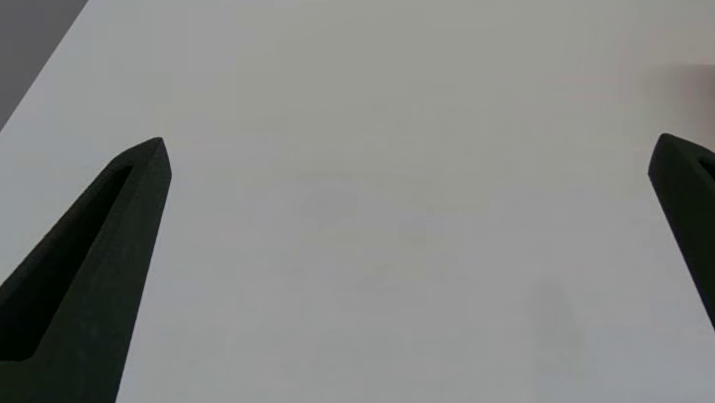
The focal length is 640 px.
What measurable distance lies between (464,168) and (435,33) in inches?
5.92

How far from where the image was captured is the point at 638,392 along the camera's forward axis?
0.296m

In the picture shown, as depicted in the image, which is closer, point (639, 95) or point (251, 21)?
point (639, 95)

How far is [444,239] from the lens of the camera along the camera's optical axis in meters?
0.357

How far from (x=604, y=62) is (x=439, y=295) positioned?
0.256 meters

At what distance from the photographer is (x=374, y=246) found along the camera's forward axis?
35.3cm

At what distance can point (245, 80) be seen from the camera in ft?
1.479

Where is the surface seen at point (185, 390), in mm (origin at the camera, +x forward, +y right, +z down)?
(294, -78, 85)

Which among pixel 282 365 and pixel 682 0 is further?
pixel 682 0

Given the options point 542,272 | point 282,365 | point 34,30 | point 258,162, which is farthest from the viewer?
point 34,30

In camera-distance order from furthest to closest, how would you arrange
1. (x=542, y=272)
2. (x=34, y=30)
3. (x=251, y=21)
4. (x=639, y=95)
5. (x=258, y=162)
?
(x=34, y=30) → (x=251, y=21) → (x=639, y=95) → (x=258, y=162) → (x=542, y=272)

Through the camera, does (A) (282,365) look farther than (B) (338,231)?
No

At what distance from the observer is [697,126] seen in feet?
1.404

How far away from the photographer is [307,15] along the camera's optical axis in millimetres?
510

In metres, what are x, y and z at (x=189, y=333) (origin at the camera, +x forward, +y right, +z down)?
(0.314, -0.081, 0.064)

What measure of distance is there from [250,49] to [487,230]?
0.230m

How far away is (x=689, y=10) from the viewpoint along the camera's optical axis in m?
0.534

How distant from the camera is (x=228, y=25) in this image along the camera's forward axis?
498 millimetres

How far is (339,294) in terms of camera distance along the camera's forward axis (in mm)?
331

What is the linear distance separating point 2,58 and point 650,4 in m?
0.739

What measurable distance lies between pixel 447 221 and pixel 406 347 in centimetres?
8.5

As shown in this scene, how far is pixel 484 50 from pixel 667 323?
0.811 feet

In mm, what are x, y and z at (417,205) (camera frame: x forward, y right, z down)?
(374, 35, 2)
